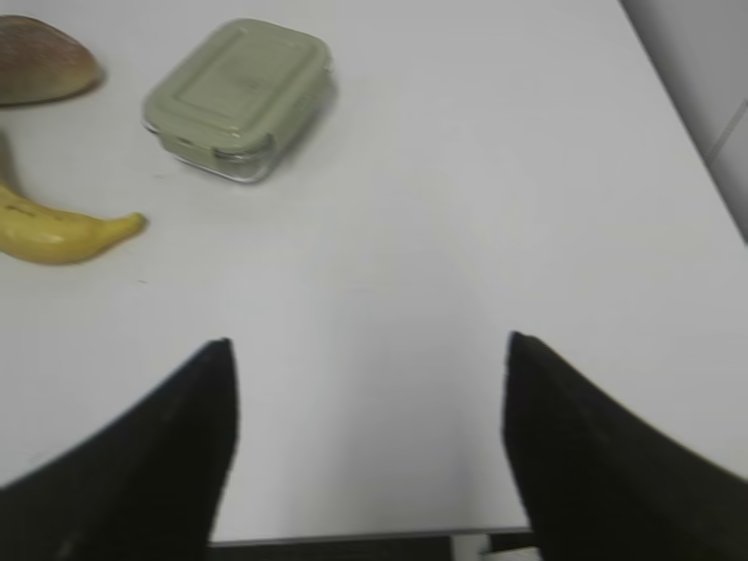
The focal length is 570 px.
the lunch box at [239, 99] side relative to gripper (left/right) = Left
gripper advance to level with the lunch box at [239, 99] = 33.3 cm
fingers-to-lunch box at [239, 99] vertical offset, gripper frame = Up: 0.5 cm
